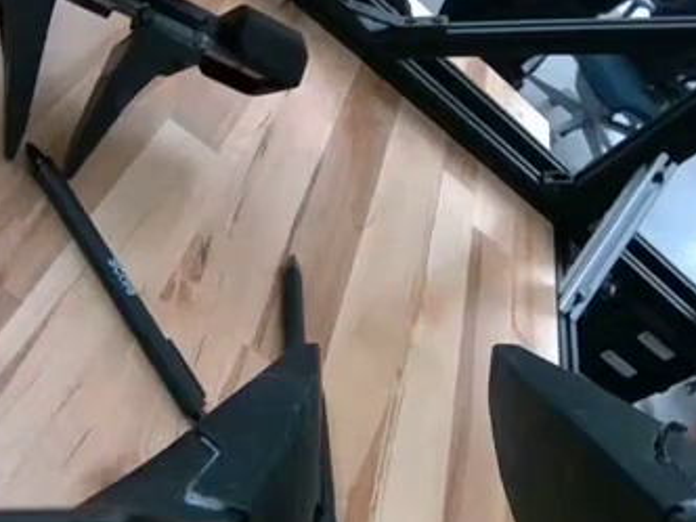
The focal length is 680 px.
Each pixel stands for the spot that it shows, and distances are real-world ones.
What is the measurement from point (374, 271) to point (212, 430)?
33.9cm

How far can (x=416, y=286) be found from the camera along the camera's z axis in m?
0.43

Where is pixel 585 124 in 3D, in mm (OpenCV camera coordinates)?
(1066, -610, 3022)

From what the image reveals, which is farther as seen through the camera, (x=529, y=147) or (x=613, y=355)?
(x=613, y=355)

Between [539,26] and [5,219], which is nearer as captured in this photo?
[5,219]

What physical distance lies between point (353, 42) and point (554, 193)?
0.21m

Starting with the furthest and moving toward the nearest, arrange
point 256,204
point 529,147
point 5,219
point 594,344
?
point 594,344, point 529,147, point 256,204, point 5,219

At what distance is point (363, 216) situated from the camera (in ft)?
1.42

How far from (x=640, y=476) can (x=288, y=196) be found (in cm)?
34.4

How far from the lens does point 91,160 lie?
0.32 m

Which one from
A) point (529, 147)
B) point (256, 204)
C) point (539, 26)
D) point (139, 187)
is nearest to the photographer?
point (139, 187)

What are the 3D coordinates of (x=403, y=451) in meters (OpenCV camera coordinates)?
(0.028, 0.097, 0.346)

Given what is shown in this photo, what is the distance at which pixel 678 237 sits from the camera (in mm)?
2959

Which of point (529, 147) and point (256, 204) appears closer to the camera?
point (256, 204)

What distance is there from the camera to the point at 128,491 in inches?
2.43

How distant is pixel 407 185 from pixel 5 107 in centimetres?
27.7

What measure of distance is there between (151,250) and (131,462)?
0.10 metres

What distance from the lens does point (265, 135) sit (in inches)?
16.33

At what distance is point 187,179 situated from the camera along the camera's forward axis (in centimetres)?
35.4

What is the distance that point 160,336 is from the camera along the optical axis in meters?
0.29

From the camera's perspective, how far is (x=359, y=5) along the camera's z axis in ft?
1.74

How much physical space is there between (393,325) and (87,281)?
176mm

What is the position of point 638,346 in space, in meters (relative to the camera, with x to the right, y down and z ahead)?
(0.288, 0.085, 0.669)
